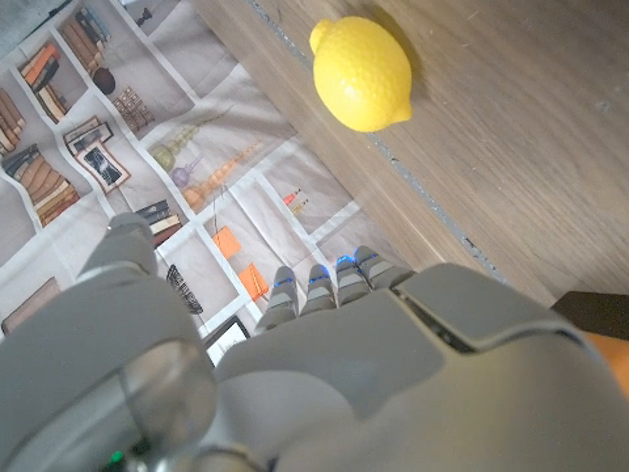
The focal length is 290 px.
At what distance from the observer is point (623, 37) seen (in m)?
0.11

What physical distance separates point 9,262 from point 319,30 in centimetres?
83.0

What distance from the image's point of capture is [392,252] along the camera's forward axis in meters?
0.57

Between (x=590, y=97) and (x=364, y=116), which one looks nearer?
(x=590, y=97)

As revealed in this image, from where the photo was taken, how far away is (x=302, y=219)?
586 mm

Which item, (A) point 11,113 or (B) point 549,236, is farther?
(A) point 11,113

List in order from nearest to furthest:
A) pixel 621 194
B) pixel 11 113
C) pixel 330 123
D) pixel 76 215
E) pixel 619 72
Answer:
pixel 619 72
pixel 621 194
pixel 330 123
pixel 76 215
pixel 11 113

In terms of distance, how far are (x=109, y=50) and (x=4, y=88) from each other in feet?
1.01

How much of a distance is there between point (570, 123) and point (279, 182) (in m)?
0.49

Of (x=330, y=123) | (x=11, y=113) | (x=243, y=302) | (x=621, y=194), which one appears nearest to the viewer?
(x=621, y=194)

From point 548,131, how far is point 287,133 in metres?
0.51

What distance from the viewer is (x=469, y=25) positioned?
0.513ft

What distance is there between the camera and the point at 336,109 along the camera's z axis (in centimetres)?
21.7

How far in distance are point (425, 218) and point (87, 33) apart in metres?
0.90

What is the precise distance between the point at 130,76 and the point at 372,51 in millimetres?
721

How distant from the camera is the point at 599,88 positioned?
12.9 centimetres

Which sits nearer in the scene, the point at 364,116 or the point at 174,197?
the point at 364,116

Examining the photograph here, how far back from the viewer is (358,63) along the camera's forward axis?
0.629ft

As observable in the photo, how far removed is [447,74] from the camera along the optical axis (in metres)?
0.19

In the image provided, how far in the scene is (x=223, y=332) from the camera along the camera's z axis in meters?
0.56

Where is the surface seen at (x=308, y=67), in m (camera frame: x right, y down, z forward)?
(-0.008, -0.186, 0.357)

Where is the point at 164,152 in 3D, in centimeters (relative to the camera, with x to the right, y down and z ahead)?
(-32.9, -16.6, 62.6)

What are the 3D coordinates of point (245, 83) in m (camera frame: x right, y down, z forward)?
(-0.154, -0.309, 0.647)
